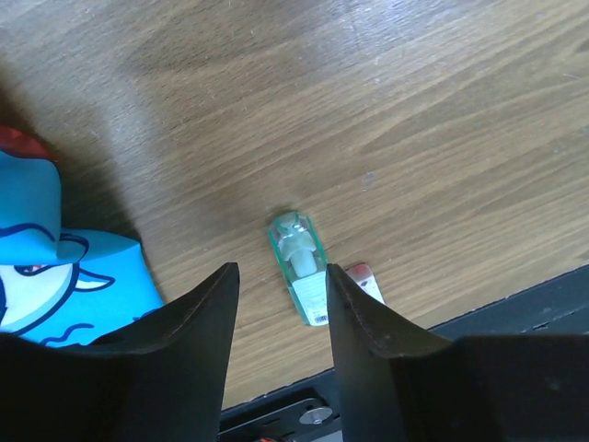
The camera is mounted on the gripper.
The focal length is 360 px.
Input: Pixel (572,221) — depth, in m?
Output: Around 0.230 m
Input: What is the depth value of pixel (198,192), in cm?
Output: Around 15.1 cm
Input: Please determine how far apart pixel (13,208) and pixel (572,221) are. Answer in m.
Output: Around 0.289 m
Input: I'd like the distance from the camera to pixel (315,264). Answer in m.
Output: Around 0.181 m
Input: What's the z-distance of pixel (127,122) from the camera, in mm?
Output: Around 126 mm
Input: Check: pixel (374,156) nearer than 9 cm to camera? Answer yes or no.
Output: No
